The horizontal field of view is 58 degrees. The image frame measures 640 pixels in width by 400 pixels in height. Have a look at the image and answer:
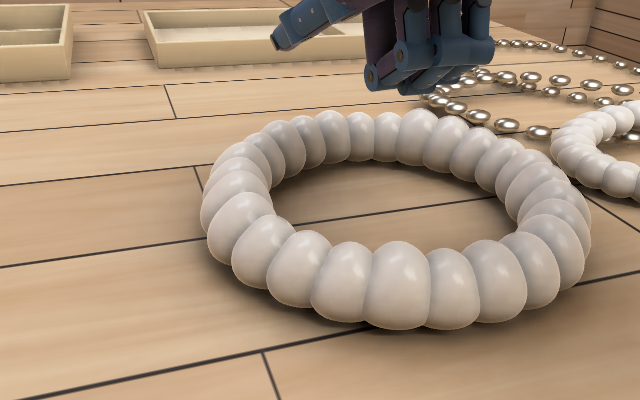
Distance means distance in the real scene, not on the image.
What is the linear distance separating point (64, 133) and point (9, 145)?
0.037 meters

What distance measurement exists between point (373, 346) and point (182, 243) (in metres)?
0.118

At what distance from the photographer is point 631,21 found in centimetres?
146.1

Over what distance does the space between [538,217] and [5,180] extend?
1.003ft

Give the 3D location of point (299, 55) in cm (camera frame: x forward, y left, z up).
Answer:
(61.2, 2.2, 15.3)

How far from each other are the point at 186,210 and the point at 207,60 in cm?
29.5

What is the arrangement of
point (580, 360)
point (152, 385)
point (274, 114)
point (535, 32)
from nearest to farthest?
point (152, 385) < point (580, 360) < point (274, 114) < point (535, 32)

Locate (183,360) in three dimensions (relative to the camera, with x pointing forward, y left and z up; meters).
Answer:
(0.226, 0.053, -0.063)

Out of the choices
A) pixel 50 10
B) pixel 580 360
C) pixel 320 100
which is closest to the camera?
pixel 580 360

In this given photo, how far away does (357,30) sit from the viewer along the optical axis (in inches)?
29.11

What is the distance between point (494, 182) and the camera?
0.348 meters

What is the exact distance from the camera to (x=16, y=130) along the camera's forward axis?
0.421 m

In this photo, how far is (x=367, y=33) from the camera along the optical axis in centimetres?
29.2

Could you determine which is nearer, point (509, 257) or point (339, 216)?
point (509, 257)

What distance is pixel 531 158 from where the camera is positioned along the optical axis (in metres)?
0.330

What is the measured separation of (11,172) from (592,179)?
0.364 m

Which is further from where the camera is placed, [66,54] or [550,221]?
[66,54]

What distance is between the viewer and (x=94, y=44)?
2.118ft

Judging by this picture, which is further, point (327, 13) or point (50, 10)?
point (50, 10)

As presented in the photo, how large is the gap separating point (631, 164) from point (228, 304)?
10.36 inches

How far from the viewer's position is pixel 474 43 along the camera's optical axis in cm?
27.1

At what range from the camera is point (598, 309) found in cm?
26.5

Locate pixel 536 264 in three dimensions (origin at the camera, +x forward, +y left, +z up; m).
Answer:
(0.245, -0.092, -0.027)
